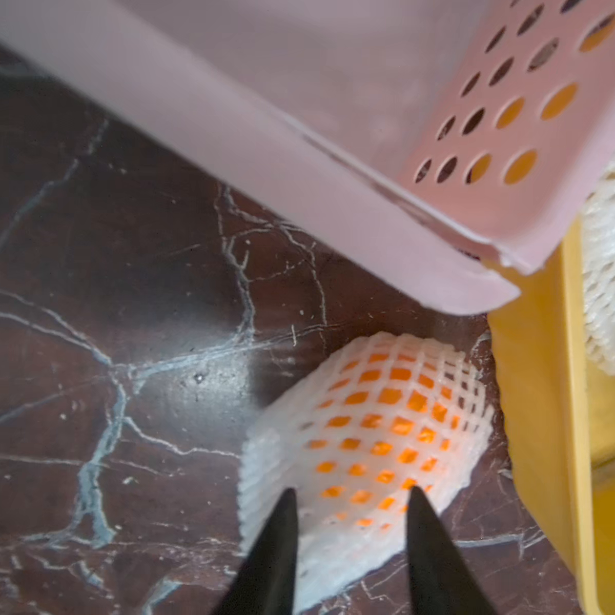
Query: Horizontally speaking, is the smooth yellow tray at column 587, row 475 right of the tool tip? Write 1 for yes and 0 for no.
Result: 1
Query: Whether the pink basket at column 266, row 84 is to the gripper's right. Write 1 for yes and 0 for no.
Result: 0
Query: Determine the vertical component, in the gripper camera image, of the pink basket's offset from the gripper's pointing line. Report lengths in centimetres.
Result: up 9.8
